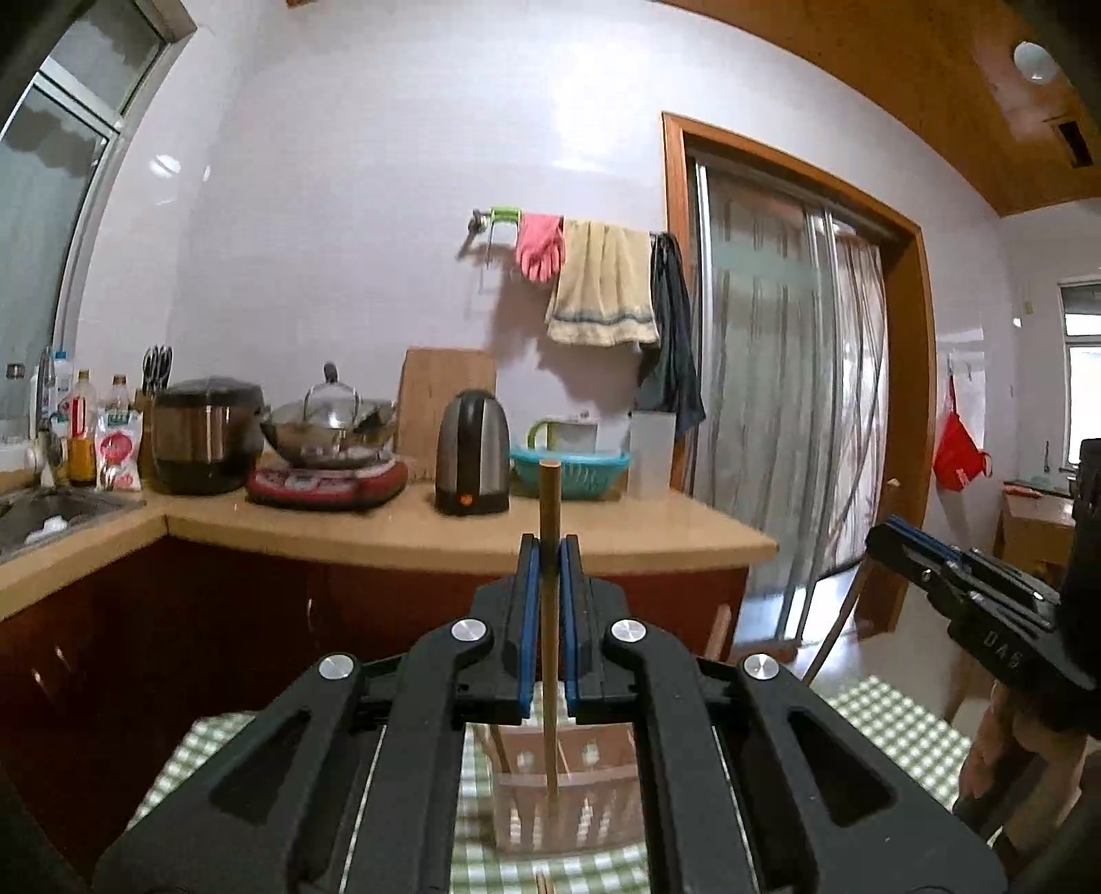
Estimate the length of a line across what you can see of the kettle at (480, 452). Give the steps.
Physical size ≈ 14.3 cm
Opposite edges: (436, 452), (510, 452)
Apparent size = 510 − 436 = 74 px
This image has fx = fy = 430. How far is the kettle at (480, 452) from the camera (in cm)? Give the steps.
Depth = focal length × physical size ÷ apparent size = 430 × 14.3 ÷ 74 = 83.1 cm
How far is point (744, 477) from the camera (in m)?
1.571
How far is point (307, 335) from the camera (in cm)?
107.4
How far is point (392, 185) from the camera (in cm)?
106.8
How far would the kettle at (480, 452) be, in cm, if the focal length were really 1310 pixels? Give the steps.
Depth = focal length × physical size ÷ apparent size = 1310 × 14.3 ÷ 74 = 253.1 cm
